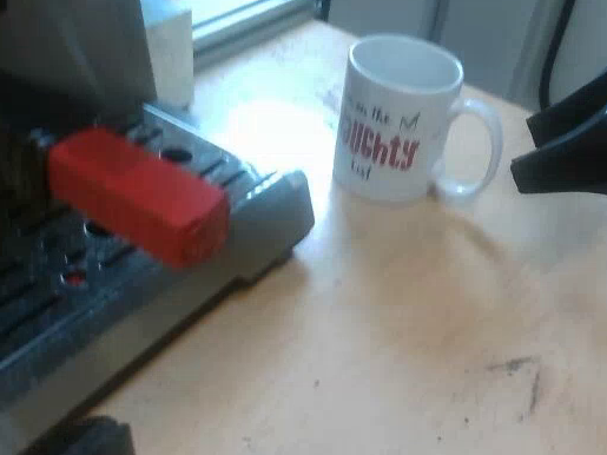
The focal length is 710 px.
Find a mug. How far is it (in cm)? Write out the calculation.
Location: (402, 103)
Endpoints: (340, 111), (501, 133)
Apparent size = sqrt((501 - 340)^2 + (133 - 111)^2) = 162 px
True size: about 11.4 cm
Depth = focal length * true size / apparent size = 710 * 11.4 / 162 = 50.0 cm
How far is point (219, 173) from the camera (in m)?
0.42
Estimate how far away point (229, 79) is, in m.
0.61
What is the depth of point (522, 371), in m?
0.43
